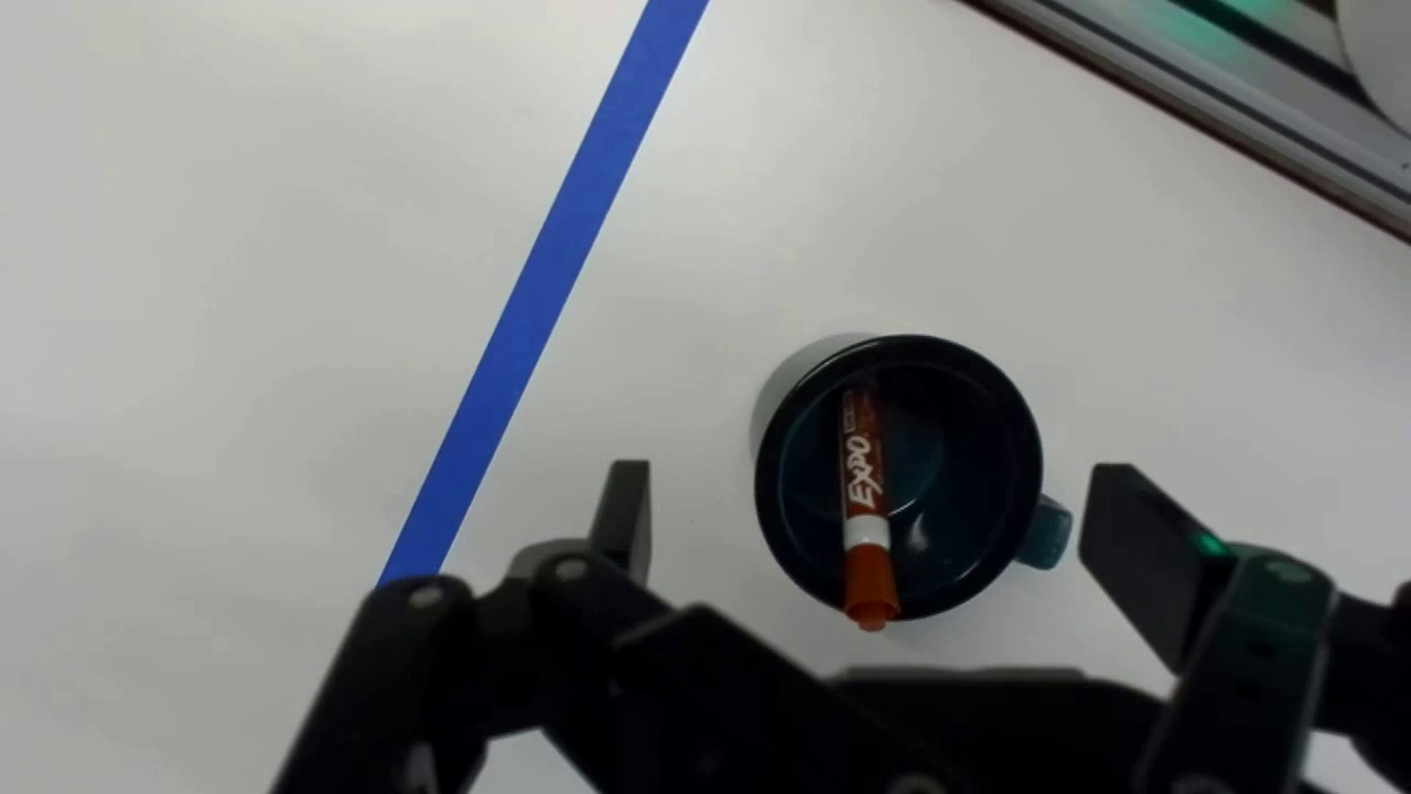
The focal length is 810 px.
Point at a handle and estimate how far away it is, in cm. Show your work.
Position in the image: (1043, 533)
Edge pixels: (1034, 568), (1060, 504)
Span in pixels = √((1060 - 1034)² + (568 - 504)²) = 69 px
Physical span ≈ 2.6 cm
Distance from the camera = focal length · physical span / span in pixels = 810 · 2.6 / 69 = 30.5 cm
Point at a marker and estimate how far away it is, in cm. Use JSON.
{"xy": [865, 475], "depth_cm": 30.8}
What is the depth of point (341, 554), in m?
0.383
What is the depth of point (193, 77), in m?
0.351
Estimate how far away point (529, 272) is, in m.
0.365
